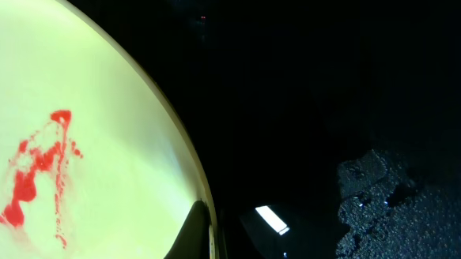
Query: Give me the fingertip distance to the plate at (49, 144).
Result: 3 in
